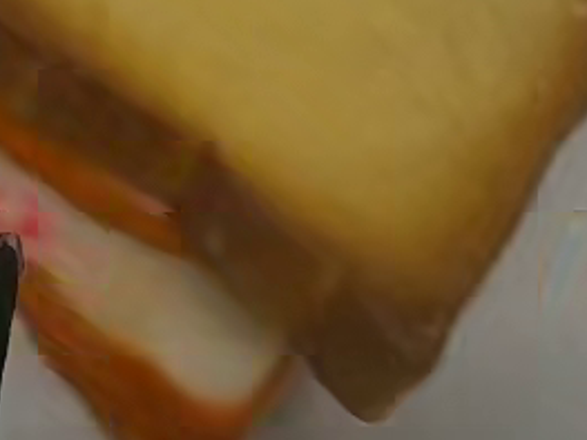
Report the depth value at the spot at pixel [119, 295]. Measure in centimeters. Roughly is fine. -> ~14 cm
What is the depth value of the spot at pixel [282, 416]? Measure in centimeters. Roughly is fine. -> ~16 cm
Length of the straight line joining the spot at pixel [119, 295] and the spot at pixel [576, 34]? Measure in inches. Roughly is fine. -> ~4 in
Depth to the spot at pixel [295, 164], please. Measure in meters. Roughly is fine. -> ~0.13 m
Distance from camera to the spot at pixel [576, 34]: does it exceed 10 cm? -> yes
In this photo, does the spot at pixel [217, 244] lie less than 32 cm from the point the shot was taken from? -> yes
